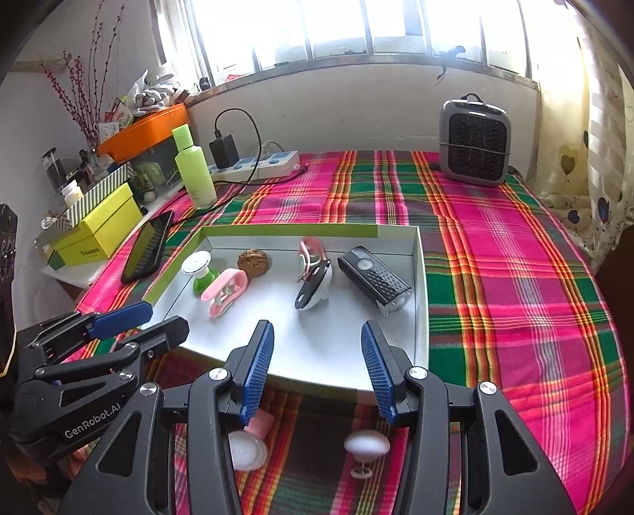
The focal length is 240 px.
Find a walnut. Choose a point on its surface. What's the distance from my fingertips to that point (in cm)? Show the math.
Where the fingertips would meet: pixel (317, 333), depth ≈ 12.9 cm
Walnut: pixel (254, 262), depth ≈ 22.7 cm
Forward = object depth − fingertip depth = 22.7 − 12.9 = 9.8 cm
Right of the fingertips ≈ -5.9 cm
Down from the fingertips ≈ -4.0 cm
Straight-line distance = √(forward² + right² + down²) = √(9.8² + (-5.9)² + (-4.0)²) = 12.1 cm
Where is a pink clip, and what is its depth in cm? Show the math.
Location: (232, 283)
Edges: (214, 280), (234, 300)
Size in pixels = √((234 − 214)² + (300 − 280)²) = 28 px
Physical size ≈ 2.6 cm
Depth = focal length × physical size / size in pixels = 240 × 2.6 / 28 = 22.3 cm
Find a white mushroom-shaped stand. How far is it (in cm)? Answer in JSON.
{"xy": [366, 446], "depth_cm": 10.1}
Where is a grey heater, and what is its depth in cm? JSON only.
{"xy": [474, 140], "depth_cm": 26.4}
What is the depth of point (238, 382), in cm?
7.4
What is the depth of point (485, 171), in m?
0.283
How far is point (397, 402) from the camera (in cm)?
6.8
